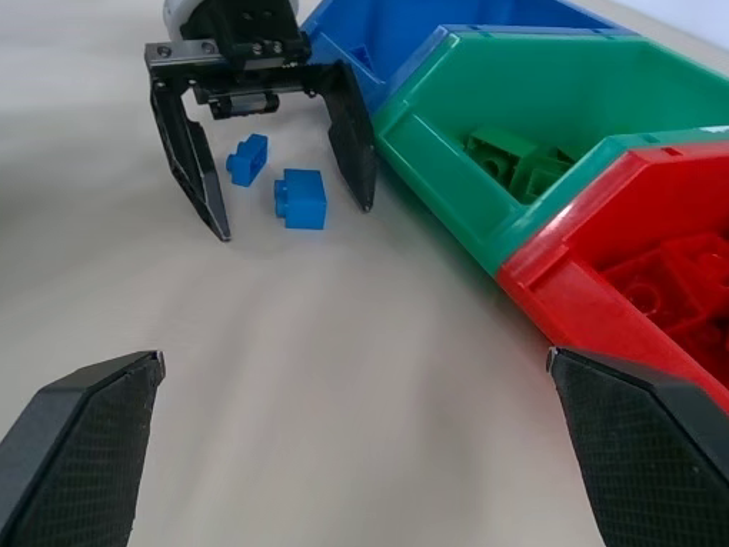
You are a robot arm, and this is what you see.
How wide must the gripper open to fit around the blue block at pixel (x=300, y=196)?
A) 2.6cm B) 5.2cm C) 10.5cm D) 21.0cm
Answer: A)
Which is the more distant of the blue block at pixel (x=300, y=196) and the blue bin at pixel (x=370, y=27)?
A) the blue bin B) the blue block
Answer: A)
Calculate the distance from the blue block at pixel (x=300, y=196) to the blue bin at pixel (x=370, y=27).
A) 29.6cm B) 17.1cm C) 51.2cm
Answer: B)
